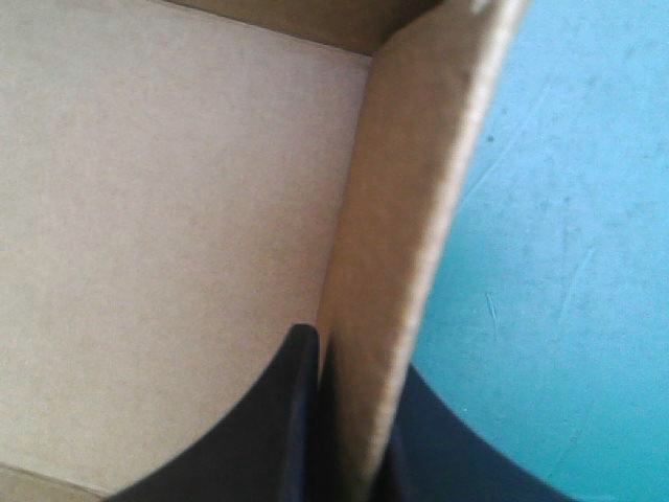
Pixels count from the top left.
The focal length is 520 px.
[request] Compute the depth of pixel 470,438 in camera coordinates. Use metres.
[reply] 0.075
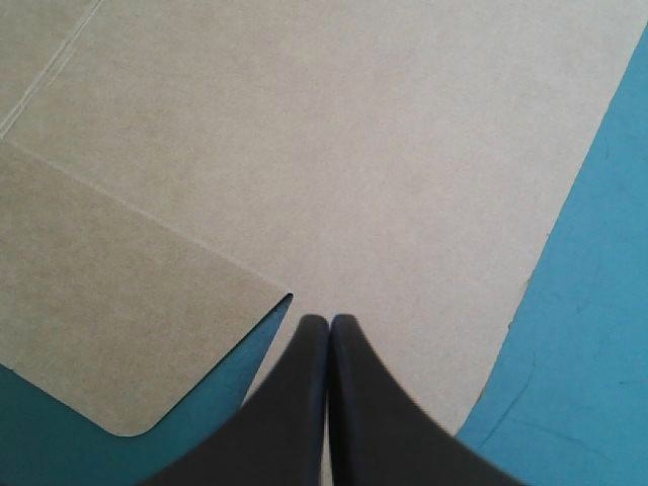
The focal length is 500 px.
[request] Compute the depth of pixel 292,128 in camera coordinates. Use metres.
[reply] 0.269
